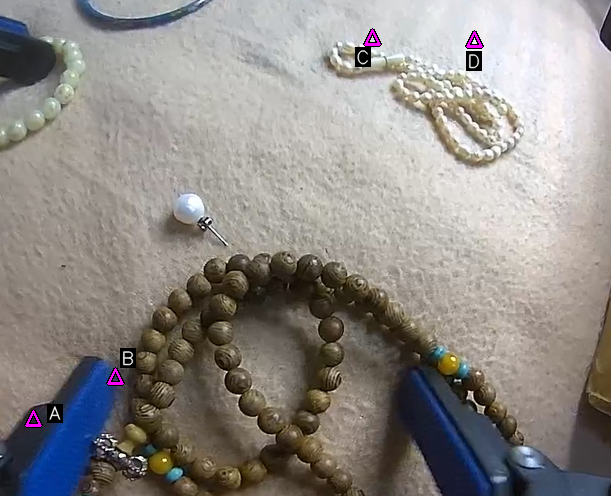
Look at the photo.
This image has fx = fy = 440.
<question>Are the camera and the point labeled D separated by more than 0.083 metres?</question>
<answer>yes</answer>
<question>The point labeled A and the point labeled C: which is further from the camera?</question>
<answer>the point labeled C</answer>
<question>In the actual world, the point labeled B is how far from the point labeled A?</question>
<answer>about 0.031 metres</answer>
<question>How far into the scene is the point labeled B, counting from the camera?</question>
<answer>about 0.106 metres</answer>
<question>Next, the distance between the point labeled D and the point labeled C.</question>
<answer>about 0.054 metres</answer>
